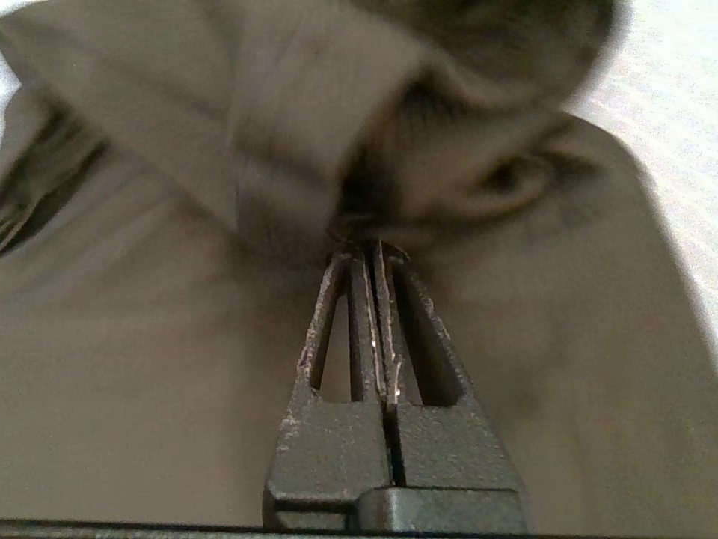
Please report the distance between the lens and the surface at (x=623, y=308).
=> It's roughly 136 mm from the lens.
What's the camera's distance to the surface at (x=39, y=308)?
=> I'd say 143 mm.
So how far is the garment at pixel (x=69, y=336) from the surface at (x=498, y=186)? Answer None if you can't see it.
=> About 137 mm apart.
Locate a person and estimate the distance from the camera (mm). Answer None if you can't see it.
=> None
